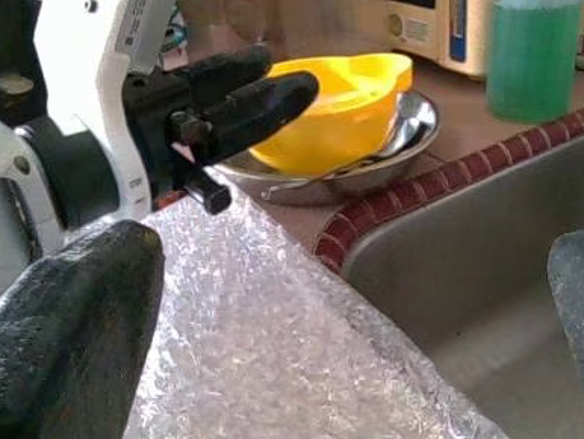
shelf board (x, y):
No shelf board visible
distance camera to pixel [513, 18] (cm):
40
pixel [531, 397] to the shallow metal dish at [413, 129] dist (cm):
20
